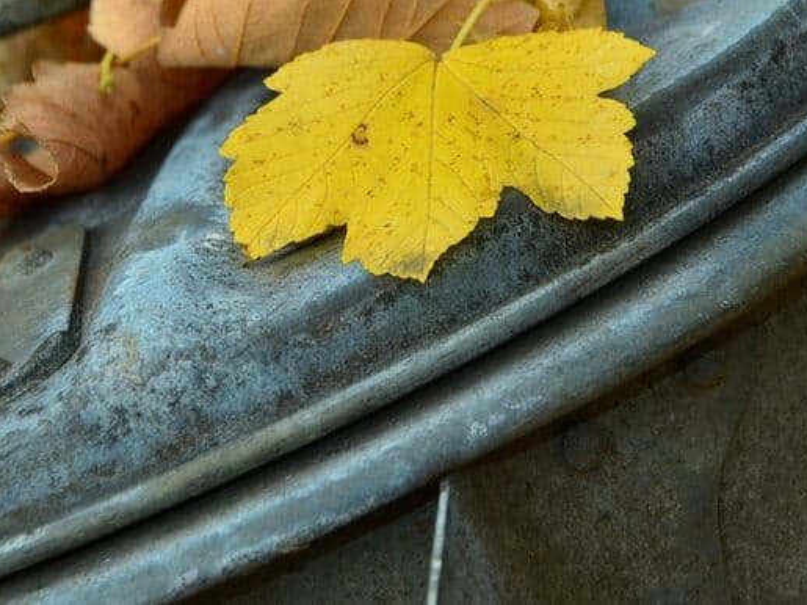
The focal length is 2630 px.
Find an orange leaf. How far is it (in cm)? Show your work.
Position in the image: (328, 3)
Endpoints: (165, 28), (528, 7)
Size in pixels = √((528 − 165)² + (28 − 7)²) = 364 px
Physical size ≈ 9.0 cm
Distance = focal length × physical size / size in pixels = 2630 × 9.0 / 364 = 65.0 cm
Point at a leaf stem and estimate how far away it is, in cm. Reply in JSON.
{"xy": [484, 5], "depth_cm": 63.9}
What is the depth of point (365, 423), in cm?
56.8
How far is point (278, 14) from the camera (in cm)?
65.6
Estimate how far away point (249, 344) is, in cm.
57.1
